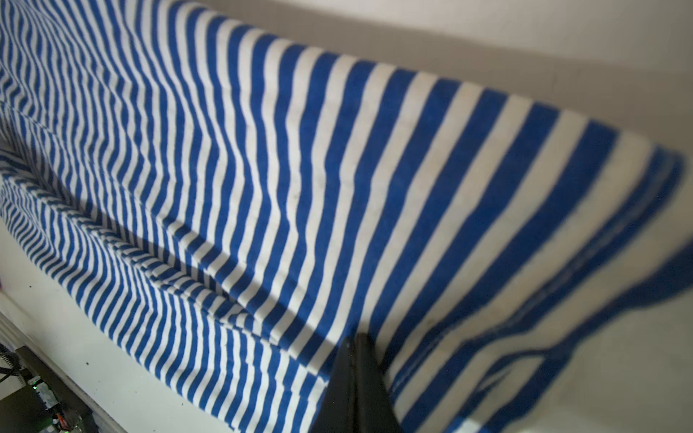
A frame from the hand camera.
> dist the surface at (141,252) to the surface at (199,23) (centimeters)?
Roughly 13.2 cm.
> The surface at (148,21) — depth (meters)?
Roughly 0.083 m.
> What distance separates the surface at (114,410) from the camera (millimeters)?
Roughly 279 mm.
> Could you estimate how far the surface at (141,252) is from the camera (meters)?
Roughly 0.146 m.
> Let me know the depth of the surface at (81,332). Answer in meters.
Roughly 0.248 m.
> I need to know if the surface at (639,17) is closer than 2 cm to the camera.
Nope.
